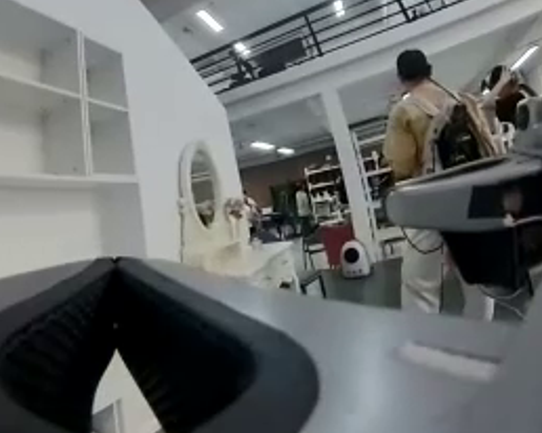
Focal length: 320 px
Q: Relative to the camera, is the point at (221, 66) nearer than the point at (15, 114)?
(A) Yes (B) No
A: B
Q: What is the range offset of the point at (269, 40) behind the point at (15, 207)?
(A) 4.02 meters (B) 8.82 meters (C) 19.34 meters (D) 1.83 meters
A: A
Q: Give the 3D distance separating the point at (15, 207) and the point at (330, 78).
(A) 14.70 meters (B) 4.70 meters (C) 2.66 meters (D) 8.31 meters
A: B
Q: Can you tell how far the point at (347, 253) is from the camera?
(A) 4.28 meters (B) 17.24 meters (C) 8.59 meters (D) 2.13 meters
A: A
Q: The point at (330, 78) and the point at (78, 202): which is further from the camera?
(A) the point at (78, 202) (B) the point at (330, 78)
A: B
